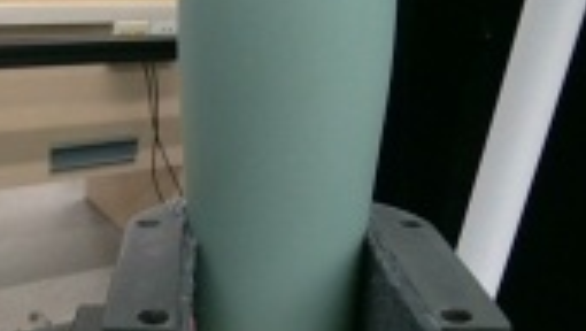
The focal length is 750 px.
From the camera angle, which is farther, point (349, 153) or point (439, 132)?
point (439, 132)

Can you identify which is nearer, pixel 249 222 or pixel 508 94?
pixel 249 222

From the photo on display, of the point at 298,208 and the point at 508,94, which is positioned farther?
the point at 508,94

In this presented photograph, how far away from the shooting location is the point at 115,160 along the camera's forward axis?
1662 mm

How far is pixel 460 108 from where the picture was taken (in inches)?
62.64

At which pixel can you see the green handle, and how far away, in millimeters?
(287,156), 86 millimeters

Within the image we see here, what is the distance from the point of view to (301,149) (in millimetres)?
86

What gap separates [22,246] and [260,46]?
2001mm

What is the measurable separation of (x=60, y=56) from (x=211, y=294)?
1157mm

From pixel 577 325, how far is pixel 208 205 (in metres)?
1.401

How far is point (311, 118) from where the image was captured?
3.34 inches

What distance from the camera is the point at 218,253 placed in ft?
0.298

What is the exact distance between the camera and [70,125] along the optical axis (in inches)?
61.51

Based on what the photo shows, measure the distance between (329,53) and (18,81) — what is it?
149.2 centimetres

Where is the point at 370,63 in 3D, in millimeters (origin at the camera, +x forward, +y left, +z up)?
(87, -8, 11)

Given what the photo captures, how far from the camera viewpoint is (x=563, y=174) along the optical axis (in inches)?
53.69

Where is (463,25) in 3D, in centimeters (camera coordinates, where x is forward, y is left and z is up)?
(156.1, -33.0, 27.3)

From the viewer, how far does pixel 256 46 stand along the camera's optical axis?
0.082 metres
